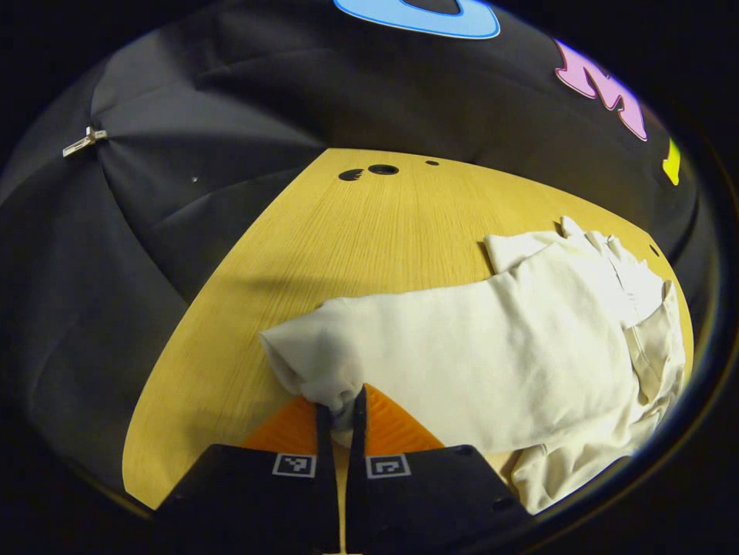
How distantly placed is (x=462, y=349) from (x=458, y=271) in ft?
0.275

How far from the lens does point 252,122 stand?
366 mm

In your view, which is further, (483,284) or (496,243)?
(496,243)

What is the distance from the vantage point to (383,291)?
187 millimetres

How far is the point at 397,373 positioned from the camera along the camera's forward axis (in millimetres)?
139

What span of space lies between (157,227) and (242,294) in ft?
1.432

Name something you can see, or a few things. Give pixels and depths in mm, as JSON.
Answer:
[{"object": "table", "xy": [353, 223], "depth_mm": 252}]

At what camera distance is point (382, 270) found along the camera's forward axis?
0.668 ft

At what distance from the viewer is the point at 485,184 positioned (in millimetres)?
370

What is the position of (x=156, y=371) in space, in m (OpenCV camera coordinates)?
(-0.153, 0.079, 0.116)

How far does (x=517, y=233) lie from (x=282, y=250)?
0.278 m

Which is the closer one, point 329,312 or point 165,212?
point 329,312

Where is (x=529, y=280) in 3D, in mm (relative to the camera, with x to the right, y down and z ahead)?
(150, 3, 196)

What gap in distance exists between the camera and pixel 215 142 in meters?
0.356

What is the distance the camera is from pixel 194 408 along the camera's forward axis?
105 millimetres

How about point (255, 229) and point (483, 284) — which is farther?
point (255, 229)

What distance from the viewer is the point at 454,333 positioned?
162mm

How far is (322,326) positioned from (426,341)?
0.226 ft
